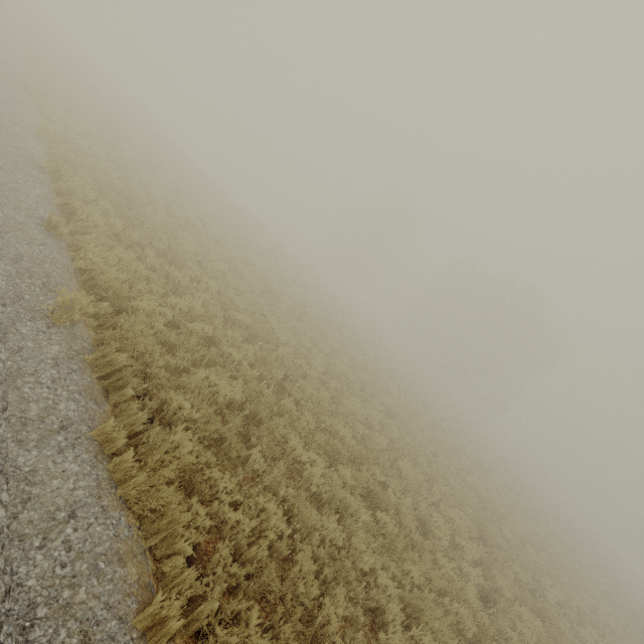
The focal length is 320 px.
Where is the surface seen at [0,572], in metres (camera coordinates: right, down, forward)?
(-2.45, 1.90, 2.45)

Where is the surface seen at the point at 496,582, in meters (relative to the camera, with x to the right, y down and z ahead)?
(4.74, 7.06, 8.74)

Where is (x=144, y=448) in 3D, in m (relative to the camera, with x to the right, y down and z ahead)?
(-2.49, 1.77, 4.52)

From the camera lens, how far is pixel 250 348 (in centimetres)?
928

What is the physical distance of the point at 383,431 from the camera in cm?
1240

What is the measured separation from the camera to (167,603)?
3000 mm

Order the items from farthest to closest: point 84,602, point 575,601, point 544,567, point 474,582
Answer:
point 544,567 → point 575,601 → point 474,582 → point 84,602

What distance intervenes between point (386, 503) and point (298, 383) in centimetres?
379

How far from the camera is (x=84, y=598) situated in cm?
270

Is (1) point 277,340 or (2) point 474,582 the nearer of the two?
(2) point 474,582

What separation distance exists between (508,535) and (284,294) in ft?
49.0

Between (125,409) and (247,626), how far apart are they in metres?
3.21

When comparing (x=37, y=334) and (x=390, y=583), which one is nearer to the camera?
(x=37, y=334)

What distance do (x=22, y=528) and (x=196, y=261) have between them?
35.7ft

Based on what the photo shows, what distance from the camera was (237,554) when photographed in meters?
4.52

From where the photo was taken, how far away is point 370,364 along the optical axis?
19500 mm

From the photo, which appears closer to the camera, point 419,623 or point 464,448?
point 419,623

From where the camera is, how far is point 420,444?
14805 millimetres

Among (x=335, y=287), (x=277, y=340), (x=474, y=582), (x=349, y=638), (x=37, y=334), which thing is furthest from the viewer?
(x=335, y=287)

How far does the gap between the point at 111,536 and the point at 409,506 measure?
8.53m

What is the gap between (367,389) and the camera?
49.2ft

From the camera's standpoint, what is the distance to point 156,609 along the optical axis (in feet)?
9.67
